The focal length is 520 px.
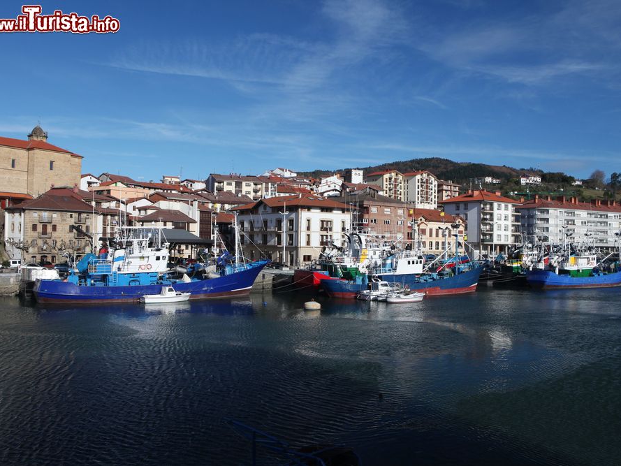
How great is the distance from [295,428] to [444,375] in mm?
7237

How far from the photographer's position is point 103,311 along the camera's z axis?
111ft

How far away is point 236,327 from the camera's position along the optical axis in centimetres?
2879

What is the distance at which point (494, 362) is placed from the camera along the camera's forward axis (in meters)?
21.4

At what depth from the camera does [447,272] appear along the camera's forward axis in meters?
48.4

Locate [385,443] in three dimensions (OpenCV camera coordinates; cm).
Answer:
(196, 549, 1357)

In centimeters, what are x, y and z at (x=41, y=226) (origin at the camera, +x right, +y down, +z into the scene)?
(-2615, -61, 5153)

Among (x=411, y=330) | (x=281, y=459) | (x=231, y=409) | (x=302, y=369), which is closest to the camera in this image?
(x=281, y=459)

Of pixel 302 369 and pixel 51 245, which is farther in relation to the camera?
pixel 51 245

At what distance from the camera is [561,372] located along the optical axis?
19.9 meters

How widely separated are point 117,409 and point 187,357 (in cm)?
597

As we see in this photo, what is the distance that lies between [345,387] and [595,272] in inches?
1947

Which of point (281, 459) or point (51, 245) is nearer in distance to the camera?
point (281, 459)

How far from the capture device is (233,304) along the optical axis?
38.3 meters

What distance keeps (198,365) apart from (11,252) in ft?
129

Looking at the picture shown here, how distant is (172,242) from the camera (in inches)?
2178

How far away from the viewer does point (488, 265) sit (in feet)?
200

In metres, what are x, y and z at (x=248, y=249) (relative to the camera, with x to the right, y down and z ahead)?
(-7.83, 2.04, 66.13)

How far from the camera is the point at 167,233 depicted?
5798 cm

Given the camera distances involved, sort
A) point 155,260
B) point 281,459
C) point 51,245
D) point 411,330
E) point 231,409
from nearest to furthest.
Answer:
point 281,459, point 231,409, point 411,330, point 155,260, point 51,245

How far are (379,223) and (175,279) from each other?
32.2 meters

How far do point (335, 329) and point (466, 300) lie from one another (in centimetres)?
1691
